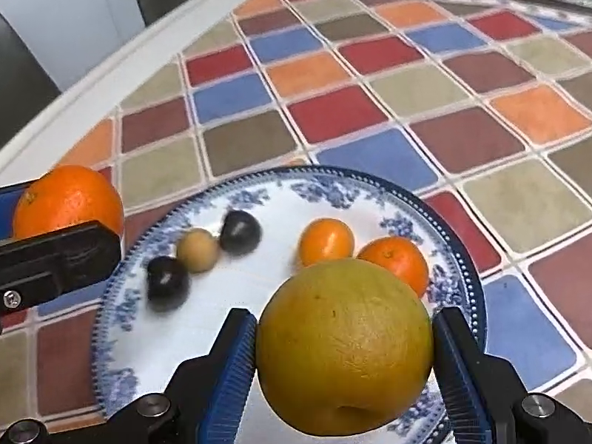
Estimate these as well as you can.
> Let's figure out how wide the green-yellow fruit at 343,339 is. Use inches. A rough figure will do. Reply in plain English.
The width across the green-yellow fruit at 343,339 works out to 2 inches.
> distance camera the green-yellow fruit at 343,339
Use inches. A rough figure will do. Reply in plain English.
The camera sees the green-yellow fruit at 343,339 at a depth of 4 inches.
